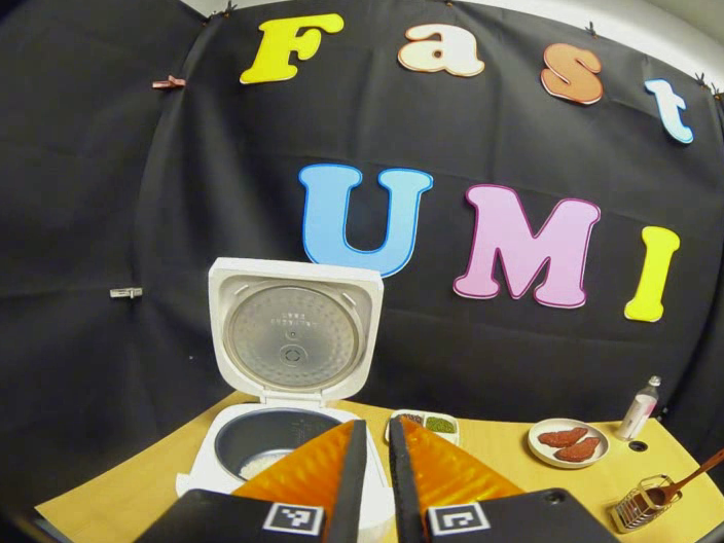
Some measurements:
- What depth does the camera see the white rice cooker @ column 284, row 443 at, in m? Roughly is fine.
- 0.47 m.
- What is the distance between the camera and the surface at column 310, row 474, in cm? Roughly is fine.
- 9 cm.
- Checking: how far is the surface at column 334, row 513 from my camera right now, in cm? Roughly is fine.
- 6 cm.
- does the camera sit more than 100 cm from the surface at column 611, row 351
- No.
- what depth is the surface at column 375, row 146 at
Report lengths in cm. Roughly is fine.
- 76 cm.
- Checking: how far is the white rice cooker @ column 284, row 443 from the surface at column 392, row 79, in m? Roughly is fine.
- 0.96 m.
